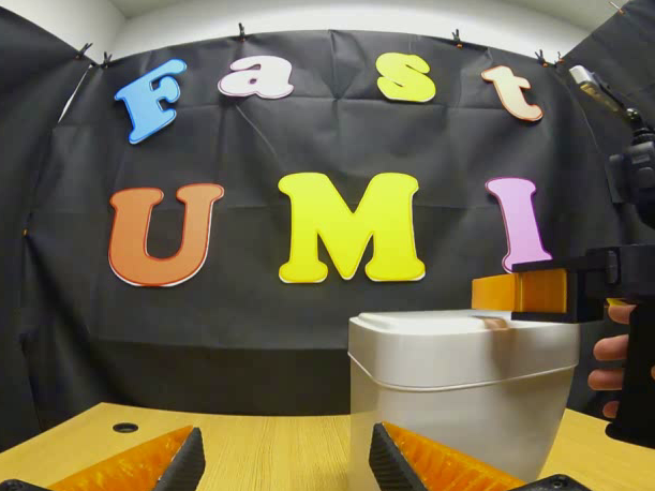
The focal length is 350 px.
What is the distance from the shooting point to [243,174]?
817mm

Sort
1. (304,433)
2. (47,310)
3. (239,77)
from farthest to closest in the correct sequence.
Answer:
(239,77) > (47,310) > (304,433)

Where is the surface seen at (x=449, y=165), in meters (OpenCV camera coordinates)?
(0.328, -0.248, 0.860)

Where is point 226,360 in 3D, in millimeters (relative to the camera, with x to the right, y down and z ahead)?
(-219, 285, 688)

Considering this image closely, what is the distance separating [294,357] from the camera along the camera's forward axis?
2.323 ft

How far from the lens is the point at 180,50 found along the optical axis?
91.8 cm

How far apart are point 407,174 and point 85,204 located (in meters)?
0.847

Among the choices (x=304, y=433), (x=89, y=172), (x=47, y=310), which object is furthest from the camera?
(x=89, y=172)

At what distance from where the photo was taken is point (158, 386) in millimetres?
655

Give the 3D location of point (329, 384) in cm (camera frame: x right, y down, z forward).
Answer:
(1.0, 34.9, 70.6)

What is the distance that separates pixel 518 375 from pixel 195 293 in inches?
26.65

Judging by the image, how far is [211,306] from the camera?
2.356ft

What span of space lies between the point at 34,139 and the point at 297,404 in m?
1.095

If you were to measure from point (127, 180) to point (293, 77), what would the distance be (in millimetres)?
577

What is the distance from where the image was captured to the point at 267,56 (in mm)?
928

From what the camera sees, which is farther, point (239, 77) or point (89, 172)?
point (239, 77)

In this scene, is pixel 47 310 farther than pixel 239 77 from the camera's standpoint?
No

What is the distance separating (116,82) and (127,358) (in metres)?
1.000

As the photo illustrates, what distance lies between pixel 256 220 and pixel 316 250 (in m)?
0.162

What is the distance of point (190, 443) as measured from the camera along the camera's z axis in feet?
0.359

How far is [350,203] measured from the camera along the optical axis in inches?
31.89

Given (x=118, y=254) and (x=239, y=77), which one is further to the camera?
(x=239, y=77)

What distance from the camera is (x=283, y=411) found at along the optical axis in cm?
67.8
